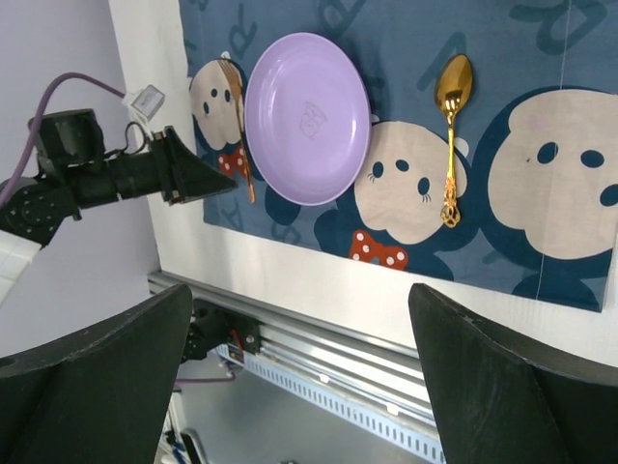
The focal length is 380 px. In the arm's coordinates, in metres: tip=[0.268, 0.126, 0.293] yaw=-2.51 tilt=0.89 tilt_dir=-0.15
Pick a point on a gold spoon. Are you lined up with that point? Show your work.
Gold spoon: at (454, 86)
Spot straight below the gripper: (498, 193)
Gap right in the picture ≈ -0.049 m
Gap up in the picture ≈ 0.095 m
Picture right, in the arm's axes = (cos(yaw), sin(yaw)) = (cos(-2.51), sin(-2.51)) = (-0.807, -0.590)
Picture up, in the arm's axes = (-sin(yaw), cos(yaw)) = (0.590, -0.807)
Move = gap right × picture right + gap up × picture up = -0.049 × (-0.807, -0.590) + 0.095 × (0.590, -0.807) = (0.096, -0.048) m
New position = tip + move = (0.268, 0.126) + (0.096, -0.048) = (0.364, 0.078) m
Length of the move = √(0.096² + (-0.048)²) = 0.107 m
Lined up (within 0.02 m)? 0.107 ≥ 0.02, so no
